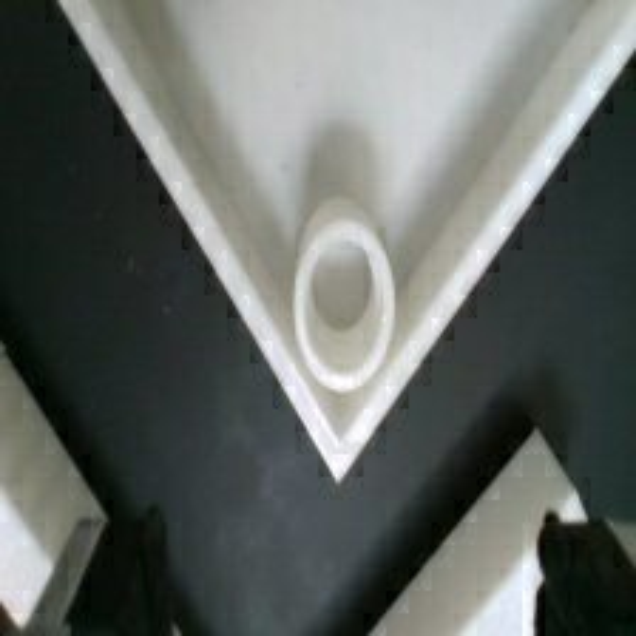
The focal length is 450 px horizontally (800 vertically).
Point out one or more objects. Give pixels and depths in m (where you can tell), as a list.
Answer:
- round white socket ring (344, 299)
- tabletop (149, 327): 0.171 m

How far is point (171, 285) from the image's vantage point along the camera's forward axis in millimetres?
169

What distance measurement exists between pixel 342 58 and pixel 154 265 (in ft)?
0.26

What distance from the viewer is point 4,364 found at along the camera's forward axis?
0.17m

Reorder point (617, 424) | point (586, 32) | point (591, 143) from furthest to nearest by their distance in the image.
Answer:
point (617, 424) > point (591, 143) > point (586, 32)

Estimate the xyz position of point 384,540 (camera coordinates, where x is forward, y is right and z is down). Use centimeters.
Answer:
(19.0, 2.6, 5.4)

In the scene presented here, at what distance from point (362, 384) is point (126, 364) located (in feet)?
0.30

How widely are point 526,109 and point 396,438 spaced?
0.08 meters

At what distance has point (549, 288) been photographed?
175mm

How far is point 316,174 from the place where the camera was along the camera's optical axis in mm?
159

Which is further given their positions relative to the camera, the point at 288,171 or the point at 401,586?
the point at 401,586

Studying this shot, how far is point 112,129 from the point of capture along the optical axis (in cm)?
15.8

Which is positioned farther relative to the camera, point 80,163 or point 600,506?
point 600,506

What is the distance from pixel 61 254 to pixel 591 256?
0.20 metres

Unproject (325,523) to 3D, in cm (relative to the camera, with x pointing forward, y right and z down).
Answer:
(18.8, 0.1, 5.0)

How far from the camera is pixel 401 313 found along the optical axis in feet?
0.52

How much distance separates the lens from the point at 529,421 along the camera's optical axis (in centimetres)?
18.5

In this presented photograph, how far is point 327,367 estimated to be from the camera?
146 mm
